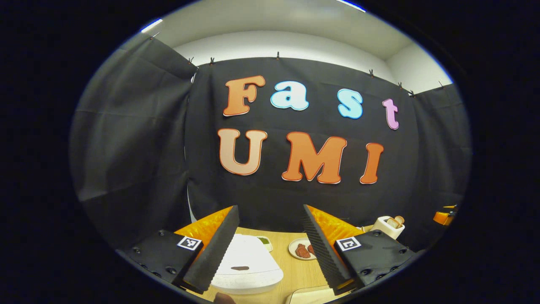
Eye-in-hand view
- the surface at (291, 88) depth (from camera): 631 mm
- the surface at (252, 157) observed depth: 673 mm
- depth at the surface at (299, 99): 630 mm
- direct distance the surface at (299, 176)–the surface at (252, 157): 257 mm
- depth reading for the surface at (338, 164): 611 mm
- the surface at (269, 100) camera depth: 650 mm
